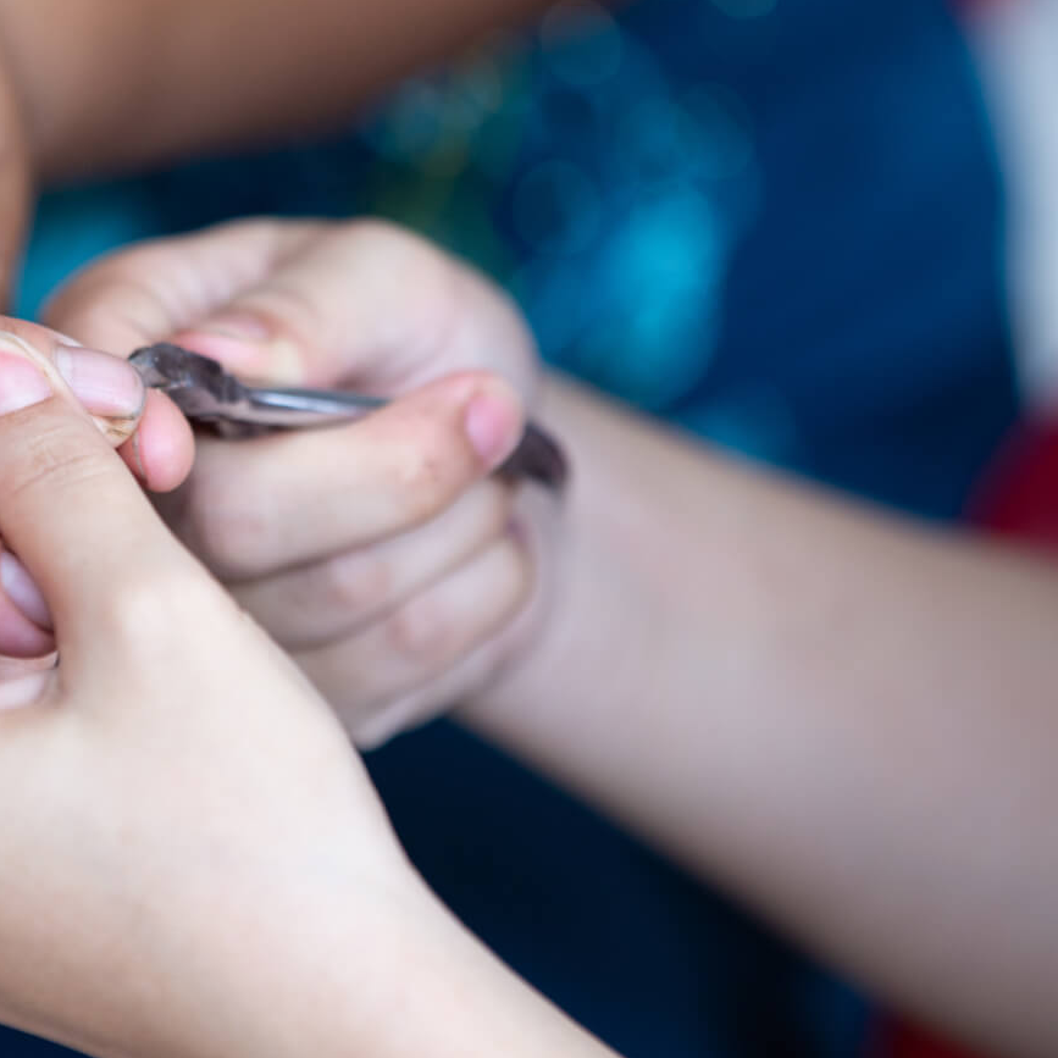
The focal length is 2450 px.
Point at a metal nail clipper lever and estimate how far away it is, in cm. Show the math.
Pixel: (300, 408)
Edge pixels: (132, 361), (568, 464)
Size in the image = √((568 − 132)² + (464 − 361)²) = 448 px
True size ≈ 6.3 cm
Distance = focal length × true size ÷ size in the image = 2450 × 6.3 ÷ 448 = 34.5 cm
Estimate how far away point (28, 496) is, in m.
0.29
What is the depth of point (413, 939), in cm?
28.2
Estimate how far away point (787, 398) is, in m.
0.51
